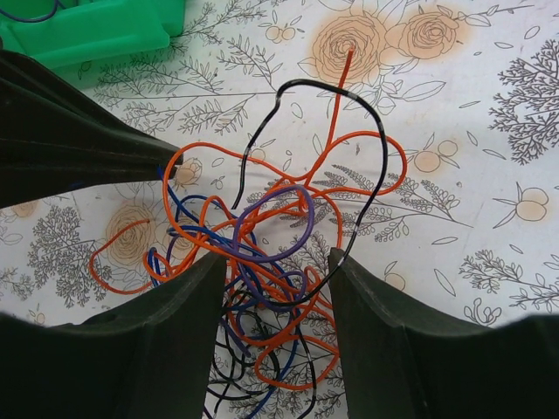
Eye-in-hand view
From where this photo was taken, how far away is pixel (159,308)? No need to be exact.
Relative to the camera, pixel (159,308) sits at a depth of 83 mm.
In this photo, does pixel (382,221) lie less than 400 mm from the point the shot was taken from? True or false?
true
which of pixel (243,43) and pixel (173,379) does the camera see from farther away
Checking pixel (243,43) against pixel (173,379), the farther from the camera turns out to be pixel (243,43).
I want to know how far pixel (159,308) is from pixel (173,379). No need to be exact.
Pixel (159,308) and pixel (173,379) are 16 mm apart.
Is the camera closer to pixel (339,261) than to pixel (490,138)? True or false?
true
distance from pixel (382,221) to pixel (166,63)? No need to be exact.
As the crow flies, pixel (382,221) to pixel (166,63) is 176 mm.
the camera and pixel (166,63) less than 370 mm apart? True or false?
true
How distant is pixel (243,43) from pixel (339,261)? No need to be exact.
The Euclidean distance from pixel (339,261) to pixel (243,43) measures 155 mm.
